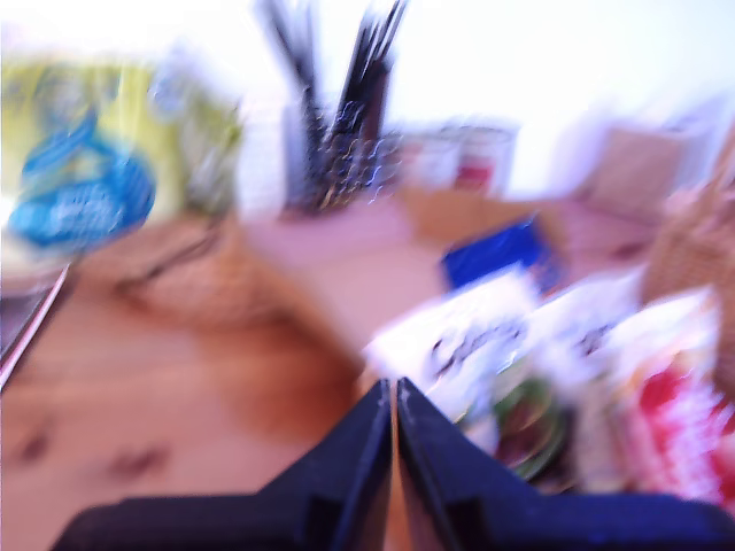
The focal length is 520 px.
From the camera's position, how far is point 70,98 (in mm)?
489

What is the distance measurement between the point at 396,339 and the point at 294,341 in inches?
5.87

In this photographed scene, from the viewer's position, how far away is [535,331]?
0.339m

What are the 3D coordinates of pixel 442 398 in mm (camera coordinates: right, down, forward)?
(39, 68, 303)

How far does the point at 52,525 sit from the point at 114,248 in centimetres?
28.6

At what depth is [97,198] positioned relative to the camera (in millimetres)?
536

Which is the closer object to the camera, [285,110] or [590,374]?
[590,374]

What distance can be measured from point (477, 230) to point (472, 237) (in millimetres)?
10

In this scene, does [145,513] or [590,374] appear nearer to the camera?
[145,513]

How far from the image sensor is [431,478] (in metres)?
0.085

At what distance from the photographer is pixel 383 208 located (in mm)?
599

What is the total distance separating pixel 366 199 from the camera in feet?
2.016

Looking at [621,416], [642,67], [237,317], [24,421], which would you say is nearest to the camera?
[621,416]

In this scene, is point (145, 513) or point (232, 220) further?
point (232, 220)

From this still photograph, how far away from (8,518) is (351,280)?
0.297 metres

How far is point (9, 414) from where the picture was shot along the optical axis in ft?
1.179

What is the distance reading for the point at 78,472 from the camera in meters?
0.317

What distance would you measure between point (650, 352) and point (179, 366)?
333mm

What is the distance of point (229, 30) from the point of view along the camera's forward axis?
59.9 centimetres

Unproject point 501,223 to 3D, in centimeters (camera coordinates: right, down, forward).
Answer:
(11.8, -5.5, 48.7)

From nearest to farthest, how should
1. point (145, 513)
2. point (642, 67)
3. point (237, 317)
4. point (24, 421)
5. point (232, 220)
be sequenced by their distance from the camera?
point (145, 513)
point (24, 421)
point (237, 317)
point (232, 220)
point (642, 67)

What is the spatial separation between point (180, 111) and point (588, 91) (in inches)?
22.58

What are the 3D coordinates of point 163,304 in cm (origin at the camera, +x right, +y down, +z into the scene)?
(-19.7, 2.1, 48.6)
